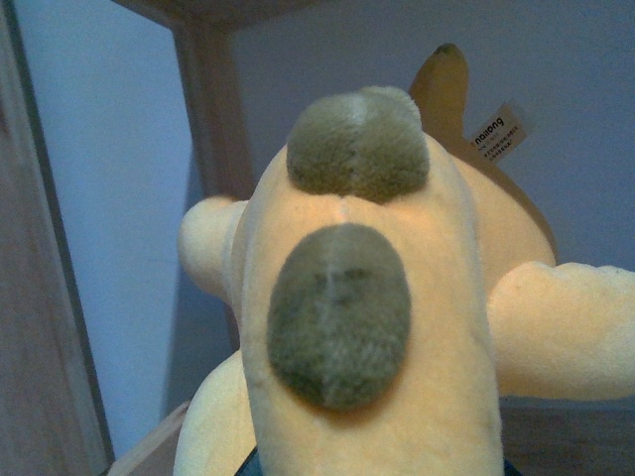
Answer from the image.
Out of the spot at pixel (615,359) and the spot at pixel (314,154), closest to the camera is the spot at pixel (314,154).
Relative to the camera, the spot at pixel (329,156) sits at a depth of 6.2 centimetres.
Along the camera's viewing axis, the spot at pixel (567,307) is 11.1 centimetres out.
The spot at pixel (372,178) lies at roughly 6.2 centimetres from the camera.
